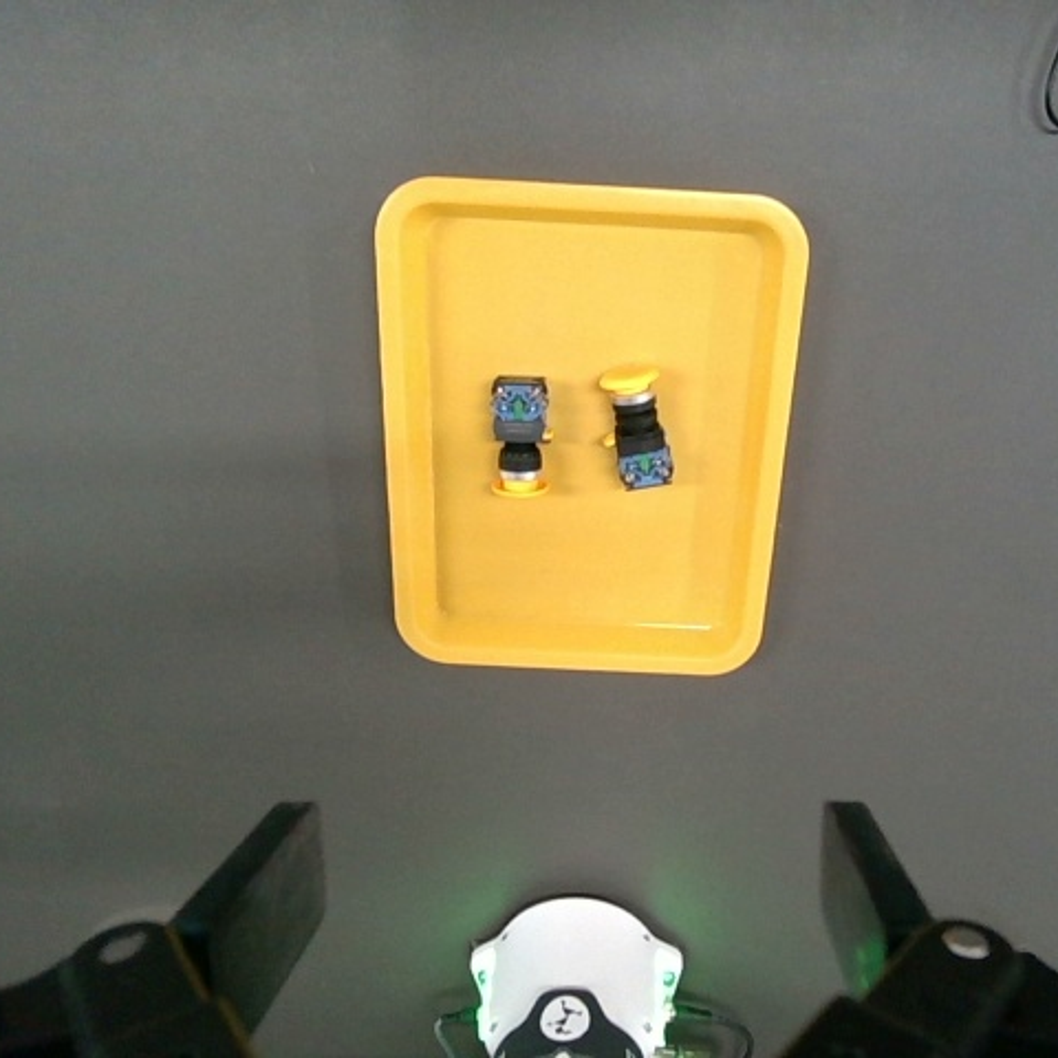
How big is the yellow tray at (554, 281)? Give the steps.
Real span ≈ 33.1 cm
Edges: (567, 666), (594, 189)
Span in pixels = √((594 - 567)² + (666 - 189)²) = 478 px
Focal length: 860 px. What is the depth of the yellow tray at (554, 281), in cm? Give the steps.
Distance = focal length · real span / span in pixels = 860 · 33.1 / 478 = 59.6 cm
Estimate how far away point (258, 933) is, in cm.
12.5
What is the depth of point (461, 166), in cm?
53.0
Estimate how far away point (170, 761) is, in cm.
70.2
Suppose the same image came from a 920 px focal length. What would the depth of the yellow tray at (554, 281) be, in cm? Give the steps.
Distance = focal length · real span / span in pixels = 920 · 33.1 / 478 = 63.7 cm
